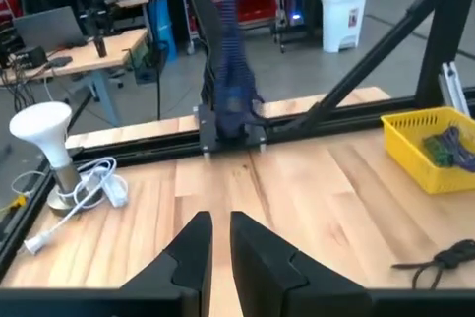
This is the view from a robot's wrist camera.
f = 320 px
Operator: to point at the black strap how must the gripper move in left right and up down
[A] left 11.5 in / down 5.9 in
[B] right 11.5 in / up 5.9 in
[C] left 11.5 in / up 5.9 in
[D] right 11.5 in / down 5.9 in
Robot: [D] right 11.5 in / down 5.9 in
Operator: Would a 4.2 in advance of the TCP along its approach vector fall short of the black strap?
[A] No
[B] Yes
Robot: [B] Yes
